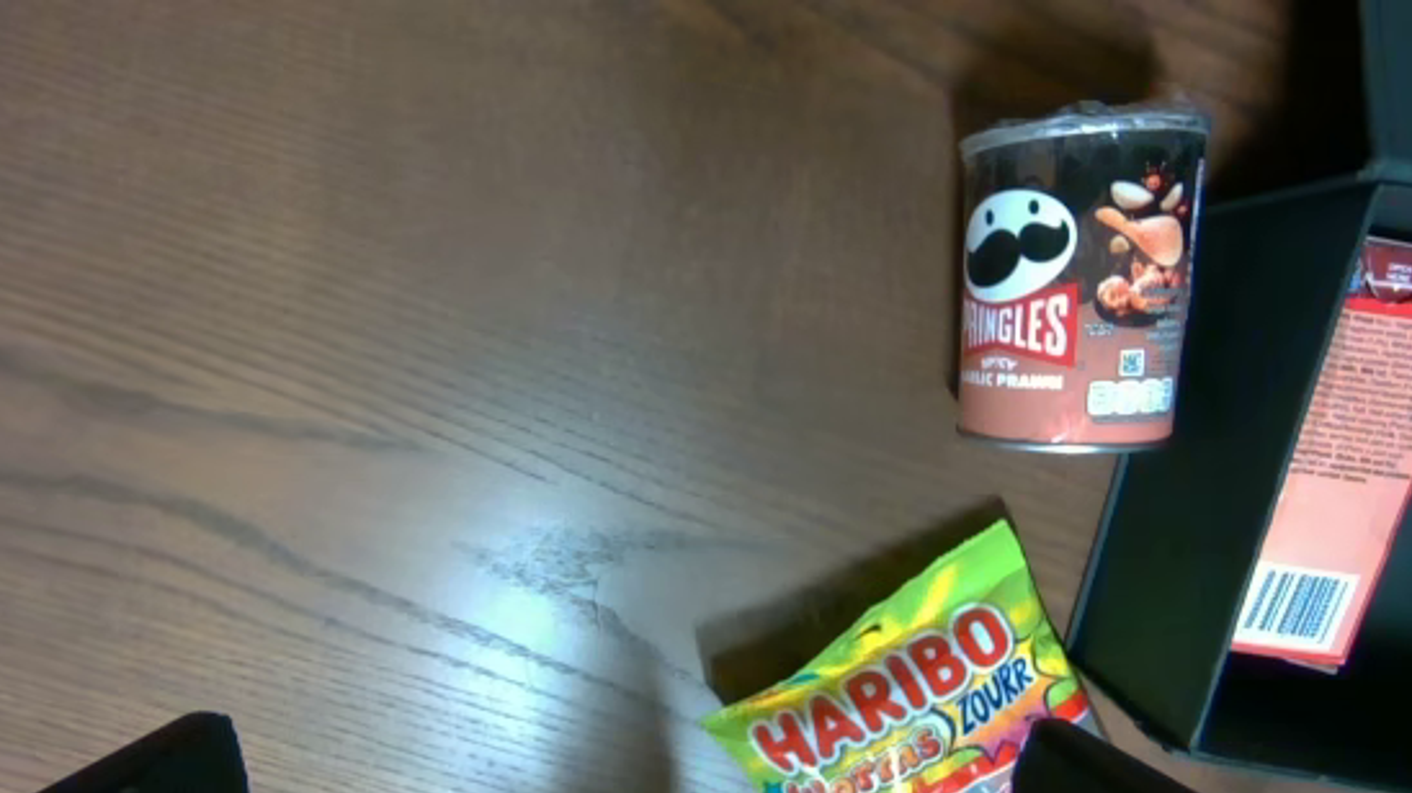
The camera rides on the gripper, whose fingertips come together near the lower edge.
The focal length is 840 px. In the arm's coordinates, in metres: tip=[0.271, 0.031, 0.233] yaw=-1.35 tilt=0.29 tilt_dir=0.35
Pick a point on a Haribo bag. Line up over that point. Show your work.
Haribo bag: pixel (874, 745)
Spot straight below the gripper: (639, 449)
Error right in the picture: about 0.094 m
Error up in the picture: about -0.111 m
Picture right, in the arm's axes = (cos(yaw), sin(yaw)) = (cos(-1.35), sin(-1.35)) = (0.219, -0.976)
Picture up, in the arm's axes = (-sin(yaw), cos(yaw)) = (0.976, 0.219)
Move = error right * picture right + error up * picture up = 0.094 * (0.219, -0.976) + (-0.111) * (0.976, 0.219) = (-0.088, -0.116) m
New position = tip + move = (0.271, 0.031) + (-0.088, -0.116) = (0.183, -0.085) m
Distance to move = sqrt((-0.088)^2 + (-0.116)^2) = 0.146 m
Lined up to begin with (within 0.02 m)? 0.146 >= 0.02, so no
